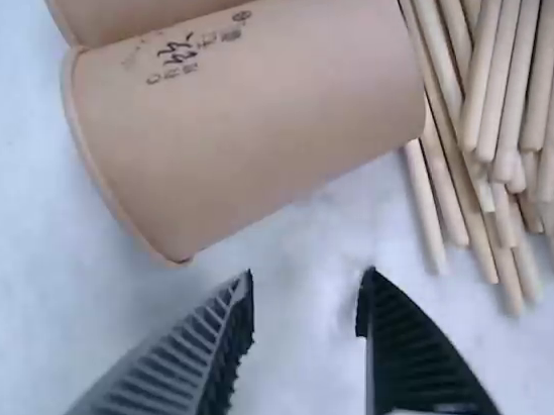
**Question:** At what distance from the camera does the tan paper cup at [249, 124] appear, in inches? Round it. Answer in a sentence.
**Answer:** The z-distance from the camera to the tan paper cup at [249, 124] is 4 in.

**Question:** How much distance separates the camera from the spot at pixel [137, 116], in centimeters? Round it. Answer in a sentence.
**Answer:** Relative to the camera, the spot at pixel [137, 116] sits at a depth of 10 cm.

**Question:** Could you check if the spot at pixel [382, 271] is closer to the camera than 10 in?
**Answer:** Yes

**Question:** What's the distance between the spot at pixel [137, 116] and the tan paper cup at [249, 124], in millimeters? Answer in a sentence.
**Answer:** The segment joining the spot at pixel [137, 116] and the tan paper cup at [249, 124] has a length of 25 mm.

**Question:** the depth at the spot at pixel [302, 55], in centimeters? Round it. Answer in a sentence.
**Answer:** The z-distance from the camera to the spot at pixel [302, 55] is 11 cm.

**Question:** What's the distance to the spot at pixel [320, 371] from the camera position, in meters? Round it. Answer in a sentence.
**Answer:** The z-distance from the camera to the spot at pixel [320, 371] is 0.15 m.

